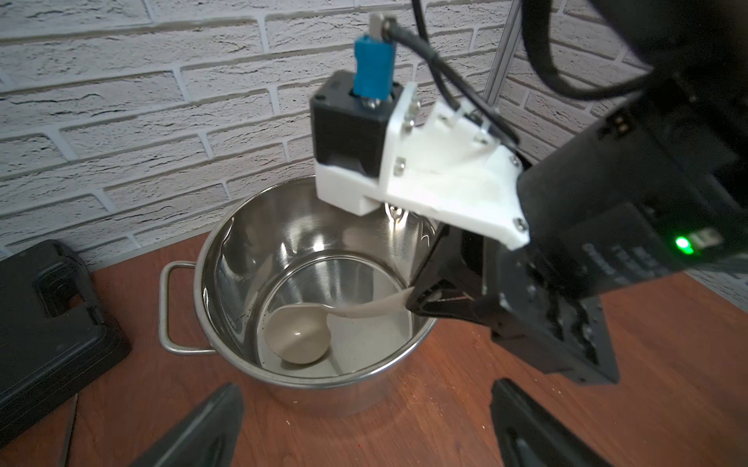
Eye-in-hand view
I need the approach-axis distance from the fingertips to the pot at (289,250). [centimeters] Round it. 29cm.
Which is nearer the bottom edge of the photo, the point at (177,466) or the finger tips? The point at (177,466).
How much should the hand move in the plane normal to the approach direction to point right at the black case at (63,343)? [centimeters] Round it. Left: 37cm, down: 16cm.
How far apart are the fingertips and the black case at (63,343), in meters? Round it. 0.43m.
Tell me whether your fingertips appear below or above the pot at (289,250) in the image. Below.
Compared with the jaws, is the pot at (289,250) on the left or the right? Left.
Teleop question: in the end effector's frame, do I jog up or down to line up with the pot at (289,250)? Down.
